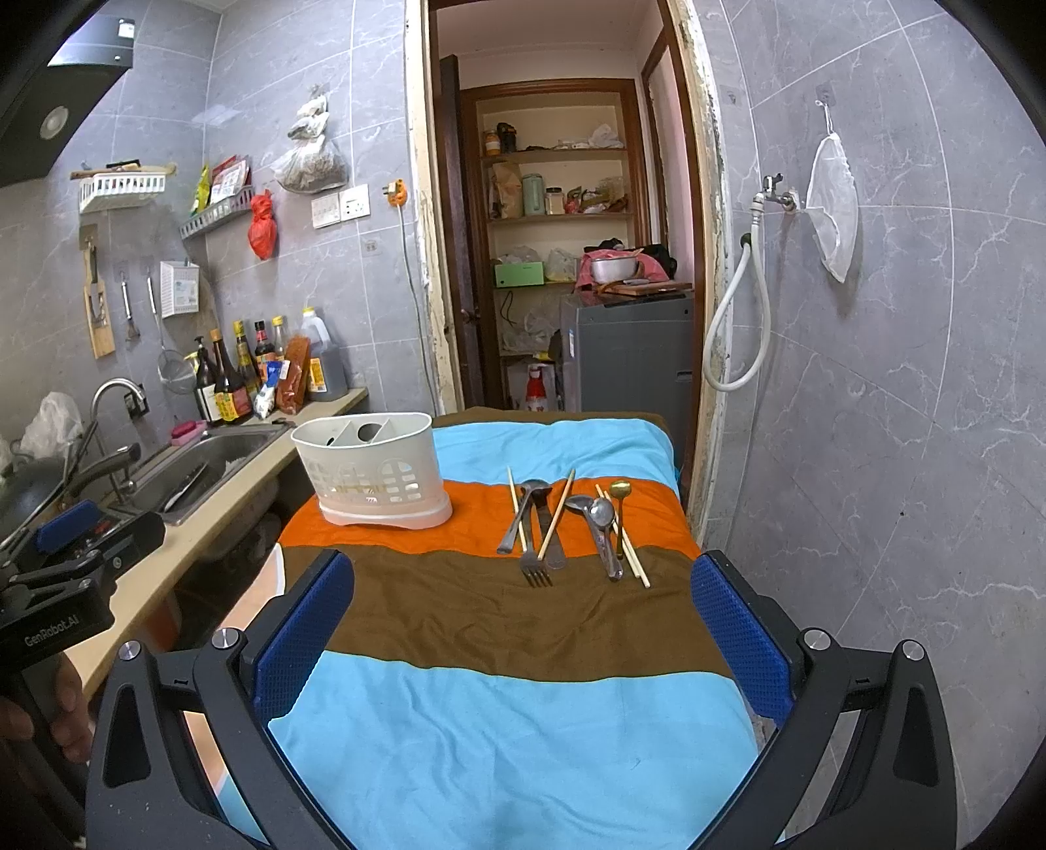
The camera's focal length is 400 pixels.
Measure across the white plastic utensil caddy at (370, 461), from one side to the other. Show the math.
Real size ≈ 14.1 cm
Edges: (366, 413), (377, 525)
Size in pixels = √((377 − 366)² + (525 − 413)²) = 113 px
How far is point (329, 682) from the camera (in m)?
0.267
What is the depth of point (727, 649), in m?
0.082
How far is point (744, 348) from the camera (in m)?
0.902
